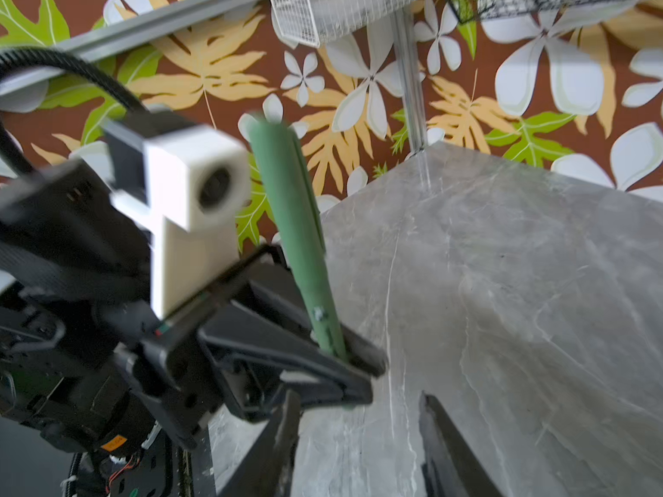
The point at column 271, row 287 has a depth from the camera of 6 inches.
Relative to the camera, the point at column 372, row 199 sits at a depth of 26 inches.
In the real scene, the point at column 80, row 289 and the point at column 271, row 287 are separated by 4 inches, point to point.
